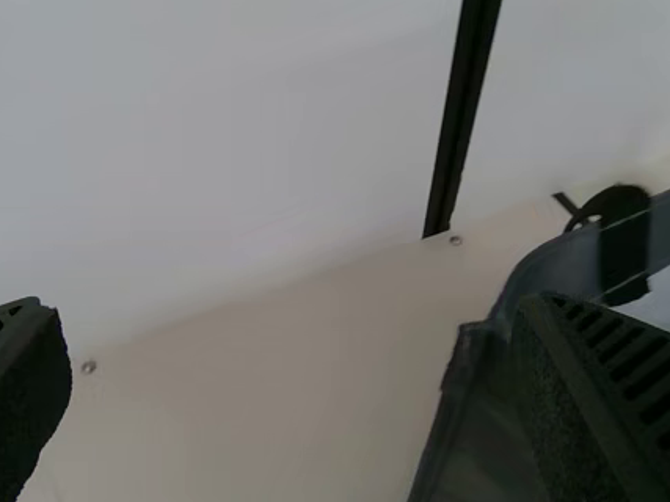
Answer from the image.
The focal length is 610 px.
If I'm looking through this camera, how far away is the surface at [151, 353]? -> 64.9 cm
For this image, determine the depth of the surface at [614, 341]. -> 9.6 cm
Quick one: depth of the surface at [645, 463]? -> 7.4 cm
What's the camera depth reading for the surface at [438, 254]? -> 74.8 cm
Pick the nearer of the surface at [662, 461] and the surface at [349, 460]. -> The surface at [662, 461]
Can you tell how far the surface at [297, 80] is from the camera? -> 52.0 cm
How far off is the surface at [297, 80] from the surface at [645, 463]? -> 48.2 cm
